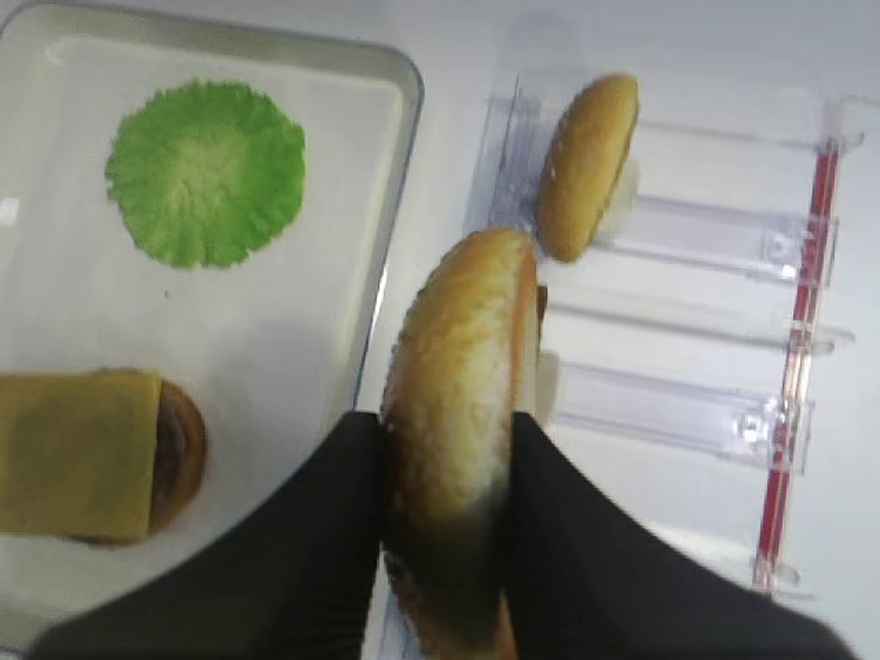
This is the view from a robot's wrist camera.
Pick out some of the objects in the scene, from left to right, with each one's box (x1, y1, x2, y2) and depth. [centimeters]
- yellow cheese slice: [0, 371, 162, 540], 33.9 cm
- white tray: [0, 4, 422, 649], 38.2 cm
- green lettuce leaf: [104, 81, 305, 268], 39.7 cm
- brown burger patty: [151, 399, 186, 513], 34.8 cm

